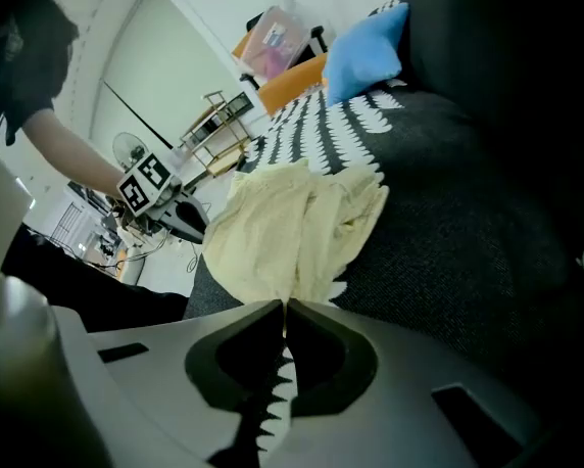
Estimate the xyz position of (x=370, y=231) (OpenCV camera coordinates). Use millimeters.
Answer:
(74, -2, 139)

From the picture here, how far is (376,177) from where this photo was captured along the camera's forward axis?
170 millimetres

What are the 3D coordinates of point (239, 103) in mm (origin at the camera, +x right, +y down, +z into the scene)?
(-563, -1414, 1305)

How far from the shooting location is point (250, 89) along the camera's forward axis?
1.141 m

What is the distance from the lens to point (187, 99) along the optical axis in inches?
49.65

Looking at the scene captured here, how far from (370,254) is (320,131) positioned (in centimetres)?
28.8

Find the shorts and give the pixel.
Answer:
(284,232)

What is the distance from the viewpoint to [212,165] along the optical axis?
1651 mm

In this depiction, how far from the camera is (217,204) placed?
131.6cm

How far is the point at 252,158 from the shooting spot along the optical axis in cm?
41.0

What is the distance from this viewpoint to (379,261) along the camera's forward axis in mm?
128

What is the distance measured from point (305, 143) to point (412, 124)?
204mm

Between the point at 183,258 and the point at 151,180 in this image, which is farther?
the point at 183,258

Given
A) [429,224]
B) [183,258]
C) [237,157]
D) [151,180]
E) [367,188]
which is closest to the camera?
[429,224]

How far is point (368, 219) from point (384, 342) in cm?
11.4

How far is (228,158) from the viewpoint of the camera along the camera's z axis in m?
1.554

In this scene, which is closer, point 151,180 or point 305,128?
point 151,180

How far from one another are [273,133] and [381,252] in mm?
447
